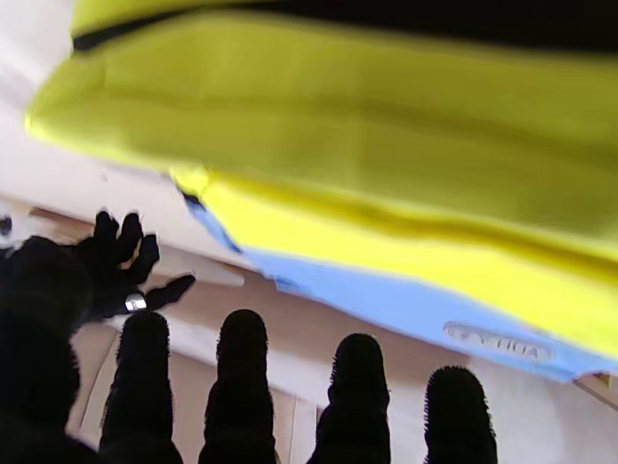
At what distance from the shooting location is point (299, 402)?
58.4cm

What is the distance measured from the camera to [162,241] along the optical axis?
31.23 inches

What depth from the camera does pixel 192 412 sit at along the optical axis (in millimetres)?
610

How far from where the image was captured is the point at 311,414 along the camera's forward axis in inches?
22.55

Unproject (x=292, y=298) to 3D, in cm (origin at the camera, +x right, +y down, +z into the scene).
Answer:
(-2.9, 10.6, 65.3)

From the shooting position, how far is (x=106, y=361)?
68.3 cm

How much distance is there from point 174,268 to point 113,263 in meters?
0.362

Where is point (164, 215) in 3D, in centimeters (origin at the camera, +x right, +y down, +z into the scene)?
(-22.5, -2.5, 61.0)

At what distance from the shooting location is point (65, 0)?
220 millimetres

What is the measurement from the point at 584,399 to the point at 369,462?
0.600m

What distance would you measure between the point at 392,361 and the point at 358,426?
50.3cm

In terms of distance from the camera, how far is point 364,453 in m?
0.111

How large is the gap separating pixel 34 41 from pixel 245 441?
307 mm

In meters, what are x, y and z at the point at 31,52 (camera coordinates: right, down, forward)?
(-0.207, -0.134, 0.284)

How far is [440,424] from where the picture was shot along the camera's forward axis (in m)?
0.118

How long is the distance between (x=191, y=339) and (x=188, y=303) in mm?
63

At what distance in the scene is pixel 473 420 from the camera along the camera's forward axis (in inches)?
4.64

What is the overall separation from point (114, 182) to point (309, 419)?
0.433m
